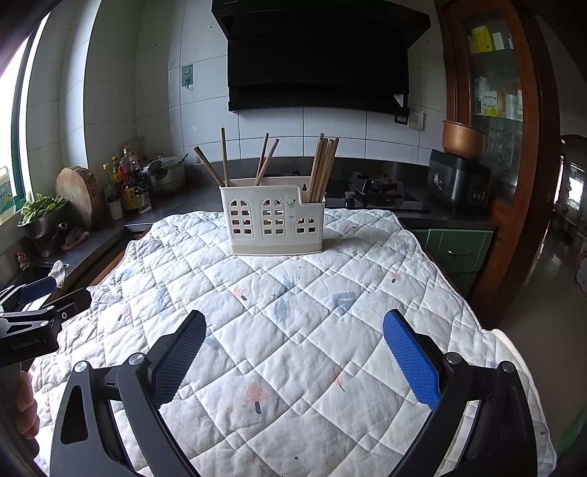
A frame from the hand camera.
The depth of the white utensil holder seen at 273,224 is 42.1 centimeters.
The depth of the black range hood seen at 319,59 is 76.6 centimeters.
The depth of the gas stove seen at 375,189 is 87.7 centimeters.
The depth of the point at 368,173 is 111.6 centimeters.
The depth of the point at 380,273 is 39.0 centimeters.
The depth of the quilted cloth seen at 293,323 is 29.9 centimeters.
